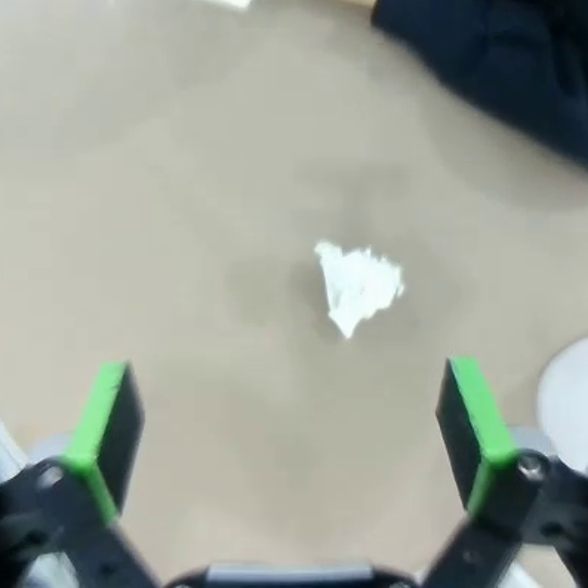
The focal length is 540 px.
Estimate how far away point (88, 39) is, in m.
0.449
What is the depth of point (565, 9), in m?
0.366
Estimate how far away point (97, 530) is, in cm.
7.5
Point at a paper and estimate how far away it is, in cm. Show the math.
Location: (363, 283)
Endpoints: (326, 292), (399, 276)
Size in pixels = sqrt((399 - 326)^2 + (292 - 276)^2) = 75 px
Physical size ≈ 6.3 cm
Distance from the camera = focal length * physical size / size in pixels = 540 * 6.3 / 75 = 45.4 cm
